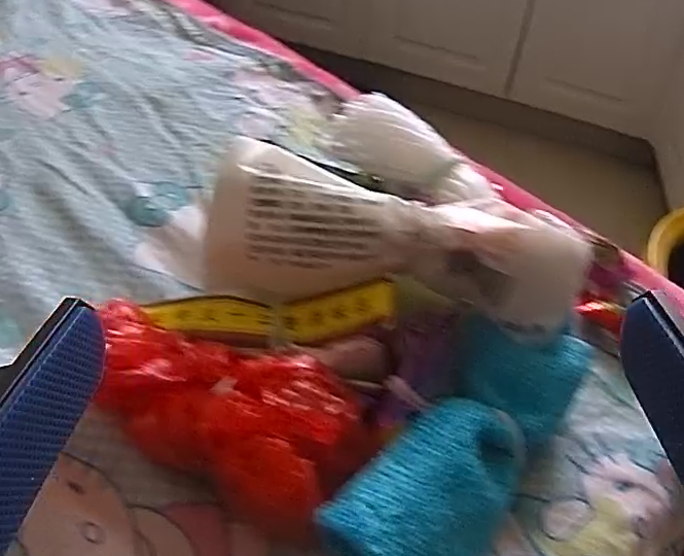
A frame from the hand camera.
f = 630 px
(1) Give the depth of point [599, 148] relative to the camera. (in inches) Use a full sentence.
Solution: Seen from the camera, point [599, 148] lies at a depth of 63.6 inches.
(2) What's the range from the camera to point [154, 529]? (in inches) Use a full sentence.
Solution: Looking through the camera, point [154, 529] is about 8.4 inches away.
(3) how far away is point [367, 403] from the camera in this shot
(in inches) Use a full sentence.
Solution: The estimated depth of point [367, 403] from the camera is 9.4 inches.
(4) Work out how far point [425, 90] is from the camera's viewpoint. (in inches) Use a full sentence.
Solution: From the lens, point [425, 90] is about 65.3 inches away.
